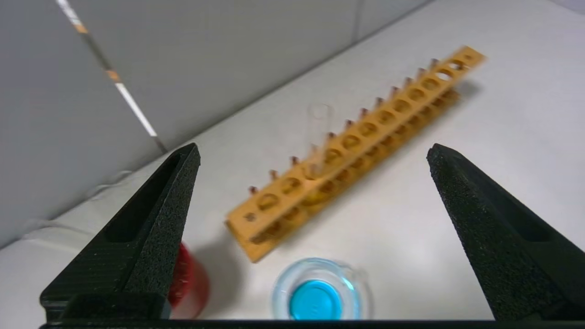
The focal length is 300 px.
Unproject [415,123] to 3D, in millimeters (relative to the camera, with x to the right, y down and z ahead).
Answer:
(194, -60, 454)

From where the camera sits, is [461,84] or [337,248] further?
[461,84]

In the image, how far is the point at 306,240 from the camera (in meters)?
0.371

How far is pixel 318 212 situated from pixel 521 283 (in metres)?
0.322

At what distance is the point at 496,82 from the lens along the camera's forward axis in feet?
1.669

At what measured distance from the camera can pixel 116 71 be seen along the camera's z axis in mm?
334

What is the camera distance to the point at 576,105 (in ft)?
1.546

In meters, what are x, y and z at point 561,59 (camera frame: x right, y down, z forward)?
(0.493, -0.187, 0.531)

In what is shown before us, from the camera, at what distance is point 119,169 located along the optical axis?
1.385ft

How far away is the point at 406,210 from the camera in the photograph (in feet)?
1.271

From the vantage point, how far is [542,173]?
1.333 feet

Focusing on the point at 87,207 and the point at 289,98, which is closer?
the point at 87,207

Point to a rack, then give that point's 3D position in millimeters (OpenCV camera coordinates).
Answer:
(341, 156), at (59, -7, 338)

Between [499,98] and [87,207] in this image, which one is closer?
[87,207]

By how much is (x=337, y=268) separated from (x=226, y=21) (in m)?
0.340

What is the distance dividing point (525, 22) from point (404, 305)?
0.629m

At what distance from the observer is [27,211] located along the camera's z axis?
36.9cm

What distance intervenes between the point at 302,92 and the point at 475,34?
0.381 m
